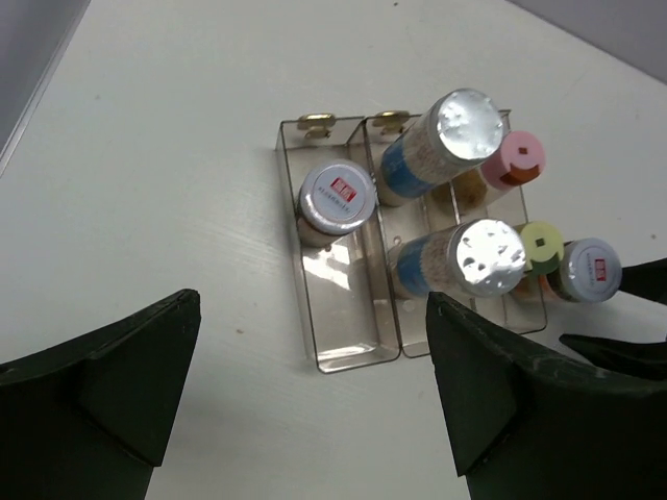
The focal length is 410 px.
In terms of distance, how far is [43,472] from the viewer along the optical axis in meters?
0.07

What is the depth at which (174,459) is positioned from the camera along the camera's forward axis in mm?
371

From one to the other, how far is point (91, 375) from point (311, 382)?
0.34 meters

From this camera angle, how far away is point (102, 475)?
3.42 inches

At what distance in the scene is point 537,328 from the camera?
1.523 feet

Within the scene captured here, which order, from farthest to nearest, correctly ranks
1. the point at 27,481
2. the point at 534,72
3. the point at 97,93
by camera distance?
the point at 534,72 > the point at 97,93 > the point at 27,481

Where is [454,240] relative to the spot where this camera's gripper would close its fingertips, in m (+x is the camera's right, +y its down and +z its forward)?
(0.100, -0.027, 0.150)

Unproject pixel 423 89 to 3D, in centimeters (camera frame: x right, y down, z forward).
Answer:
(11.4, -19.2, 47.3)

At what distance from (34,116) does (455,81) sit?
1.466 ft

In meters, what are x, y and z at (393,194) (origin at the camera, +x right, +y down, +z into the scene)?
(0.067, -0.060, 0.409)

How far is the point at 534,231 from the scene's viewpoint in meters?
0.35

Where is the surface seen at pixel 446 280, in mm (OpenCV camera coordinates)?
(92, 20, 312)

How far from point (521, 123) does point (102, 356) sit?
0.53m

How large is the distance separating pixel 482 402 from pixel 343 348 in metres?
0.33

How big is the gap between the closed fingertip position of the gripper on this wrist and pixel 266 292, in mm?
264

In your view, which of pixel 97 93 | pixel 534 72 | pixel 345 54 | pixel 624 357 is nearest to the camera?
pixel 624 357

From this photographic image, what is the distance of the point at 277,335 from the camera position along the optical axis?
1.326ft

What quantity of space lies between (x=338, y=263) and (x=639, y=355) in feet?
0.90

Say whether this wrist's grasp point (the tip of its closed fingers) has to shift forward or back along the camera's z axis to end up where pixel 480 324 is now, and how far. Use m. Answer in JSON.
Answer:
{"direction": "back", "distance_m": 0.042}

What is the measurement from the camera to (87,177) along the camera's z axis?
0.38 m

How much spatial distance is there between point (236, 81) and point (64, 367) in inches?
15.92

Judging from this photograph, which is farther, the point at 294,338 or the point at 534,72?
the point at 534,72

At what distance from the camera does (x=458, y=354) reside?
0.11m

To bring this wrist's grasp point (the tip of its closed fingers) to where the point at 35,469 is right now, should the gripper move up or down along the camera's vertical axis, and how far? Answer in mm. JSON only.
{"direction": "down", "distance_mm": 20}

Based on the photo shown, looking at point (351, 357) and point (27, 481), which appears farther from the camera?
point (351, 357)

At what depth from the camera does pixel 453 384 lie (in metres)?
0.12

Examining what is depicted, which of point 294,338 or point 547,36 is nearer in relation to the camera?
point 294,338
